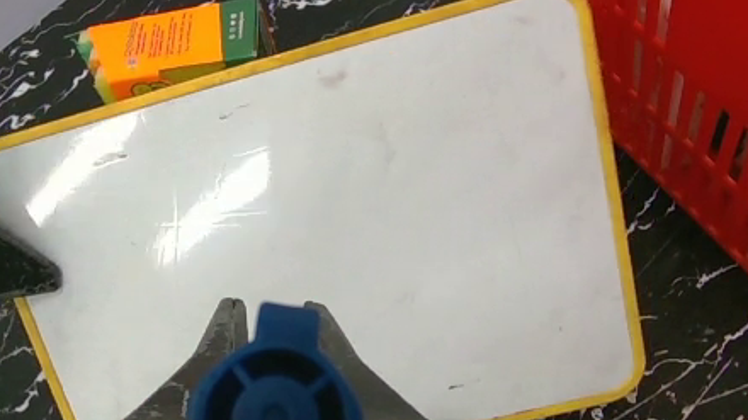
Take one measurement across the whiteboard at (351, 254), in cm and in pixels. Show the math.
Physical size ≈ 29.1 cm
Edge pixels: (37, 345), (615, 178)
Size in the image = √((615 − 37)² + (345 − 178)²) = 602 px
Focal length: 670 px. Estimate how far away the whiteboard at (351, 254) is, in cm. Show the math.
Depth = focal length × physical size / size in the image = 670 × 29.1 / 602 = 32.4 cm
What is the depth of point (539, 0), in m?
0.280
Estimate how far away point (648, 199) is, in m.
0.411
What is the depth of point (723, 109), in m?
0.309
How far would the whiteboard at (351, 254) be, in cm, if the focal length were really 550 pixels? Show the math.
Depth = focal length × physical size / size in the image = 550 × 29.1 / 602 = 26.6 cm
